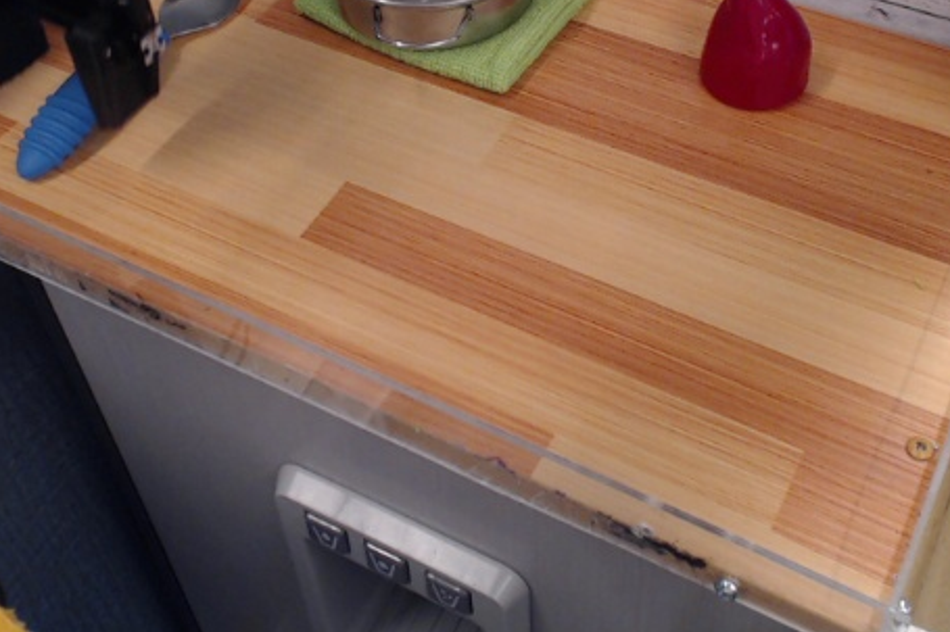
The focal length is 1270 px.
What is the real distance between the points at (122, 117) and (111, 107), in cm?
0.7
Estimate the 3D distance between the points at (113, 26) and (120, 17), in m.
0.004
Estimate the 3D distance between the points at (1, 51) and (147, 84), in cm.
5.9
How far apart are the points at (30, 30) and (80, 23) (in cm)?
7.1
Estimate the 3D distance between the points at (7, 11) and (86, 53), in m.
0.064
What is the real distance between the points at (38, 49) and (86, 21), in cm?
7.8
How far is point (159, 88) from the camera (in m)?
0.466
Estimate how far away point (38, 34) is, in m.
0.488
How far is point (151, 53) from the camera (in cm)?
43.1
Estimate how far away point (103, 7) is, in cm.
42.4
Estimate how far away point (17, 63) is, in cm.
48.4
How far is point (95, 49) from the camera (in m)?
0.423
